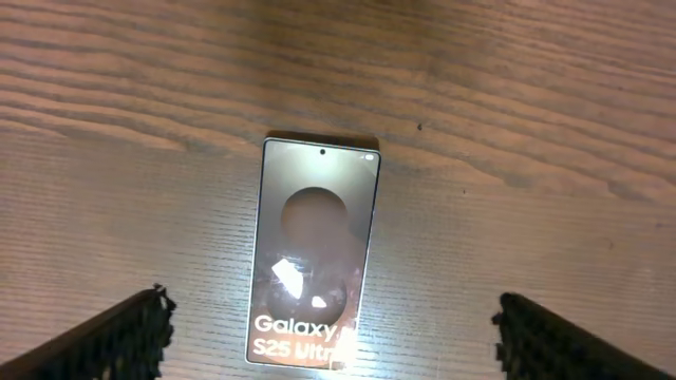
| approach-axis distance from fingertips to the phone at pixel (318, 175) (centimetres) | 13 |
